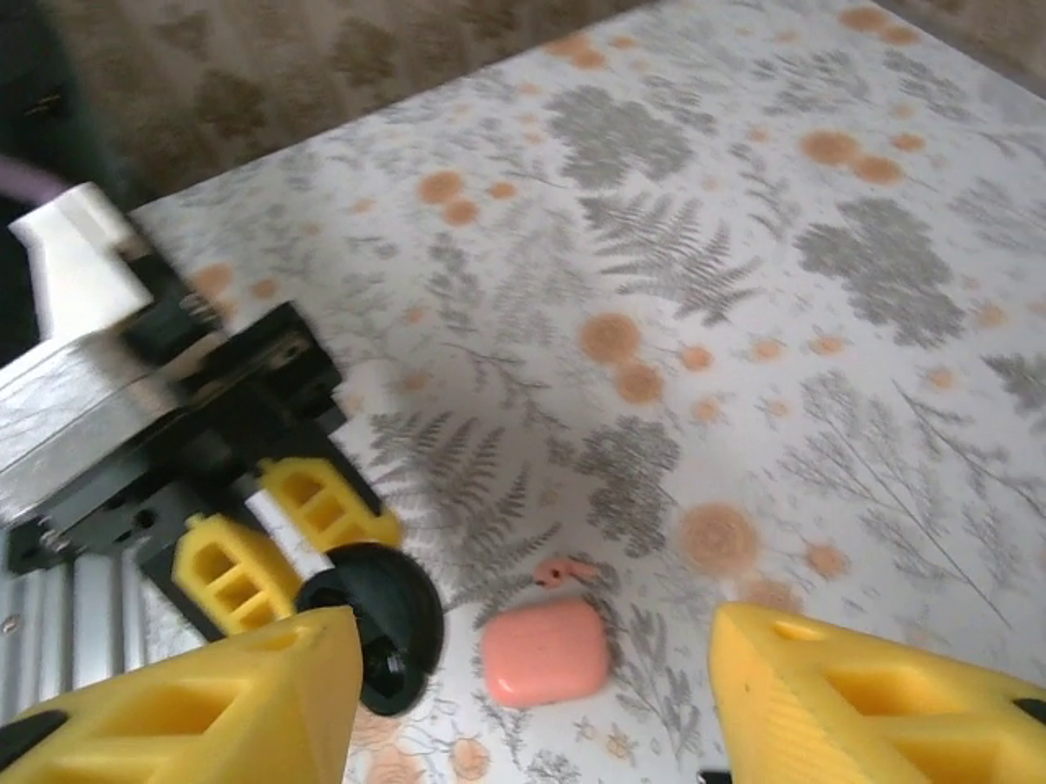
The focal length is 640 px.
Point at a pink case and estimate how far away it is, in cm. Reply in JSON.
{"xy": [546, 654], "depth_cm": 29.8}
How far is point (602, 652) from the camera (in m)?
0.299
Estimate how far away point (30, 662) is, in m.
0.360
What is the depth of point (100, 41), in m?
0.548
